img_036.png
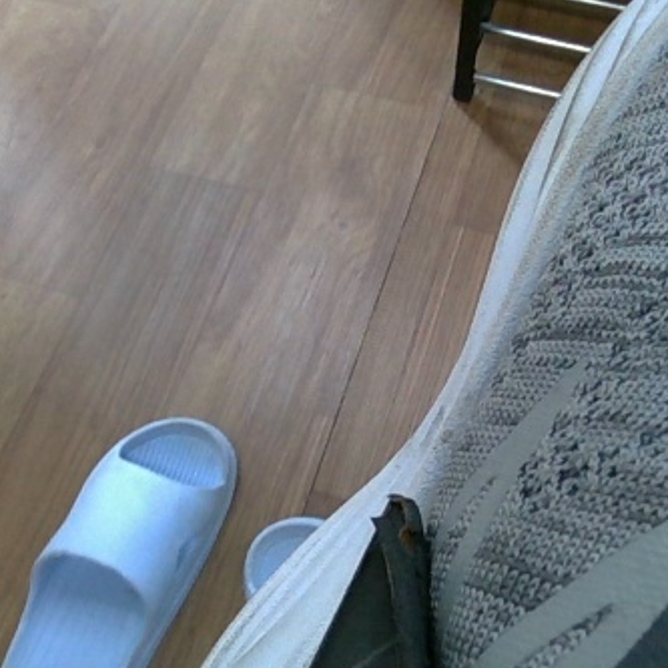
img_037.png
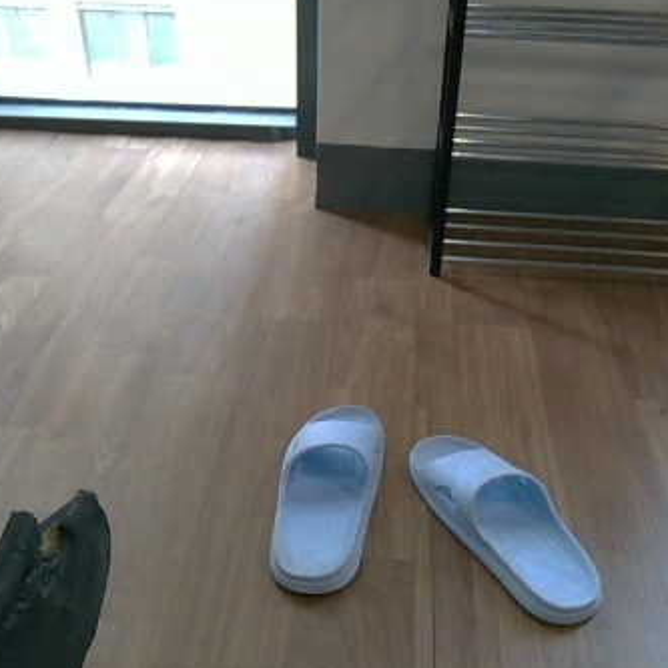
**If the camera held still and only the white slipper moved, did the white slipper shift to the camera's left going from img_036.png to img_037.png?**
no

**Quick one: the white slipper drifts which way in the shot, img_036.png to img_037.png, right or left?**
right

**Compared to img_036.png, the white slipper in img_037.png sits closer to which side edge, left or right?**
right

